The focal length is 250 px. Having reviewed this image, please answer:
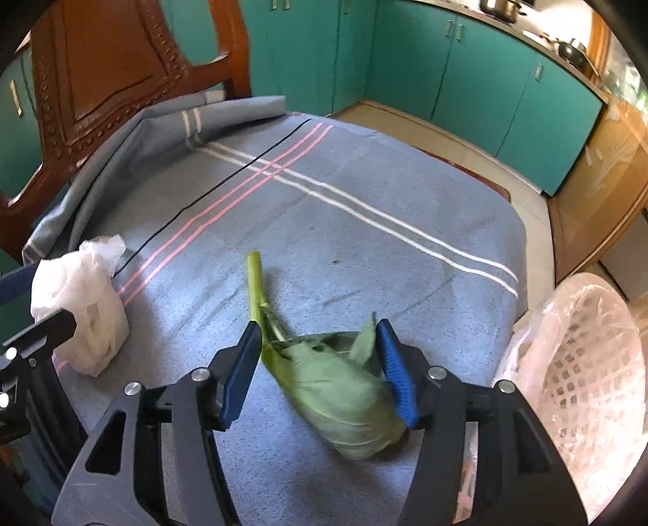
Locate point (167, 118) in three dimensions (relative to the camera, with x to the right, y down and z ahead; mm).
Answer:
(-169, -158, 201)

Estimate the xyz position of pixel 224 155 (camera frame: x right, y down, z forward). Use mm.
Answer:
(-105, -116, 240)

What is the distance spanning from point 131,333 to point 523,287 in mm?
309

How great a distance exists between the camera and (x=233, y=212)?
0.627ft

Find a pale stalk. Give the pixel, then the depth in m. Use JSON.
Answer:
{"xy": [336, 389], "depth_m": 0.088}

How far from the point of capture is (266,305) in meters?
0.14

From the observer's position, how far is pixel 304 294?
151mm

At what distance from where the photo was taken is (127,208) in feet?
0.65

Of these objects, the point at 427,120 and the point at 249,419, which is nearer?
the point at 249,419

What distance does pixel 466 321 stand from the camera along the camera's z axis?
0.442 feet

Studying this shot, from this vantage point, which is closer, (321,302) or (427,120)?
(321,302)

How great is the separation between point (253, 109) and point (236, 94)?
0.08 meters

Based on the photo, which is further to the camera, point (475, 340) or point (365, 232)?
point (365, 232)

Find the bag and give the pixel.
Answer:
[81, 308]

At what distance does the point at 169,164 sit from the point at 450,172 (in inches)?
12.27

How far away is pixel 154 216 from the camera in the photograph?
7.49 inches

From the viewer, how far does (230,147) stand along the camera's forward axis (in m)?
0.25

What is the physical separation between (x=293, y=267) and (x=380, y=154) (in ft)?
0.49

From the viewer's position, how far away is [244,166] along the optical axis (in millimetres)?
228
